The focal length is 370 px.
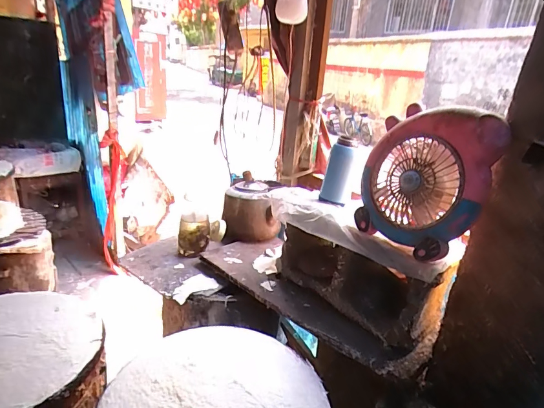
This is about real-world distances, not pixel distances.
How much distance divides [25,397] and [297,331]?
0.876 metres

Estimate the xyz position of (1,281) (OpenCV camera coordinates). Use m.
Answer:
(-1.239, 0.354, 1.696)

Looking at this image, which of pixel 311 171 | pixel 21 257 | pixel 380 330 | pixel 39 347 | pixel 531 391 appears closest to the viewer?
pixel 531 391

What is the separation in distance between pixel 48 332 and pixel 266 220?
0.632 metres

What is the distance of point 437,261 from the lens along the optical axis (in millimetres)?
717

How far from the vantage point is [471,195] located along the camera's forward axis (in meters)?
0.679

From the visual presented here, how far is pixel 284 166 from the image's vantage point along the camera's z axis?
1.320 metres

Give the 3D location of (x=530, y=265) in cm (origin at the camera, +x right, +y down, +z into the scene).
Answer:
(44.6, 10.6, 63.8)

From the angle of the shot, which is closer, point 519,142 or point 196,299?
point 519,142

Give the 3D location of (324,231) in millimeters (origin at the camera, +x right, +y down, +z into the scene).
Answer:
(121, 64, 859)

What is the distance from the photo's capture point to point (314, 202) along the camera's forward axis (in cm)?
98.4

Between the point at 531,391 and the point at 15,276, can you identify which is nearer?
the point at 531,391

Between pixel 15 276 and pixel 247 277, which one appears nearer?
pixel 247 277

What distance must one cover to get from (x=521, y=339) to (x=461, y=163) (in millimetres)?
324

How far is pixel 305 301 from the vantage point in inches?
36.26

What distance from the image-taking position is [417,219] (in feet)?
2.400

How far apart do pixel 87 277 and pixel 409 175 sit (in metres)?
2.473

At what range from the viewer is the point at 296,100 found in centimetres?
129.7

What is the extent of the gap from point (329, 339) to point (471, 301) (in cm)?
29.7

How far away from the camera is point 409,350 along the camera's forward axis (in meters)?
0.771

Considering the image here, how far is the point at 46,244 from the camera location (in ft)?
5.814

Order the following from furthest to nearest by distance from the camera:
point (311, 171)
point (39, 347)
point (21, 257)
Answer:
point (21, 257)
point (311, 171)
point (39, 347)

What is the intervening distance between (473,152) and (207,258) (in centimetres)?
70.6
